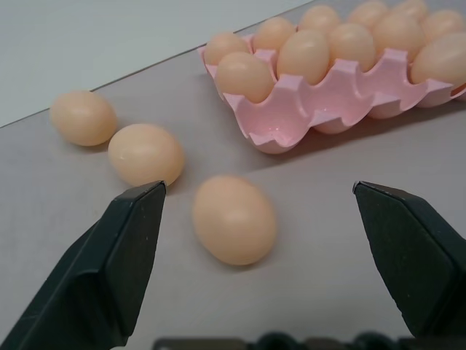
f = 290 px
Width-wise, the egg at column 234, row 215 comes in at four centimetres.
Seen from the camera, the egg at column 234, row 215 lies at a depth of thirteen centimetres.
